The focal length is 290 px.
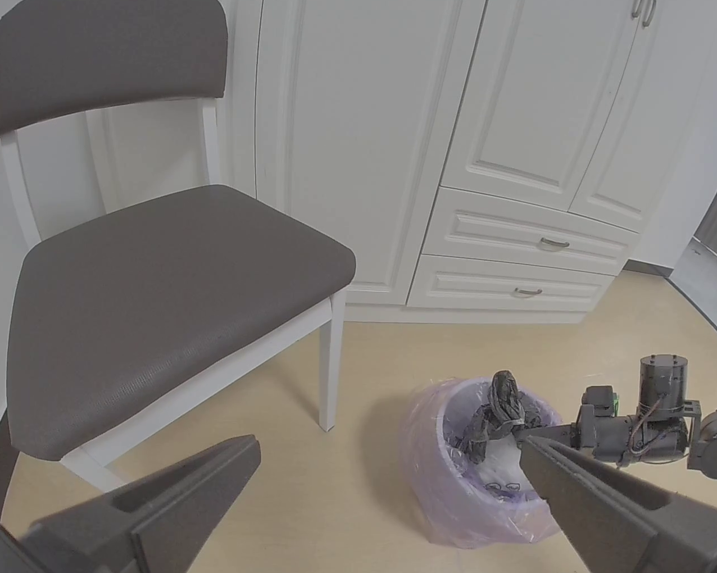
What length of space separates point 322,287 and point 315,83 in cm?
42.2

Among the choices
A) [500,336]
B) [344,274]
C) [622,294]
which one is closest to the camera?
[344,274]

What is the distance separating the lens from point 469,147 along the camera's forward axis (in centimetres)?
57.2

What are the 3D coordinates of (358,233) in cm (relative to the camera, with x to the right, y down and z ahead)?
(-0.2, -12.5, 69.4)

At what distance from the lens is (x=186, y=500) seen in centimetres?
5.4

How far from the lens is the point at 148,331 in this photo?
0.728 feet

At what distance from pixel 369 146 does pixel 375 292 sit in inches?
15.38

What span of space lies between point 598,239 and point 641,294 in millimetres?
1196

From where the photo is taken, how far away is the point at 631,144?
543 millimetres

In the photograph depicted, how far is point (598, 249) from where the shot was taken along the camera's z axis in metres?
0.754

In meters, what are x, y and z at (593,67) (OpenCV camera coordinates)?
(0.514, -0.512, 0.437)

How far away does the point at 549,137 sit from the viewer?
553 mm

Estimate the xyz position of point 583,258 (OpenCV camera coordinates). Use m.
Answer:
(0.721, -0.098, 0.776)

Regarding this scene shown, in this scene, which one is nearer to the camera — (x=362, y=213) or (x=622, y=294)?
(x=362, y=213)

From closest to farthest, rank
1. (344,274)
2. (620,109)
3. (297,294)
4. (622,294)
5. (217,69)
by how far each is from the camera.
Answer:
(297,294), (344,274), (217,69), (620,109), (622,294)

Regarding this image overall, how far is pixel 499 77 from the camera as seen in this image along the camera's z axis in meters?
0.477

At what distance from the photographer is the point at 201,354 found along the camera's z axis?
223 mm

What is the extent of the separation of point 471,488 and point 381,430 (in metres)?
0.323

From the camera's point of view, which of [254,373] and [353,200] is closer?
[353,200]

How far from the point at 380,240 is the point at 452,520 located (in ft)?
1.940

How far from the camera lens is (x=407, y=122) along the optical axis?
53.9 cm

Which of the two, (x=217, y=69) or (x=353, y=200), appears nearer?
(x=217, y=69)

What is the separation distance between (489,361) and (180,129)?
97.5cm
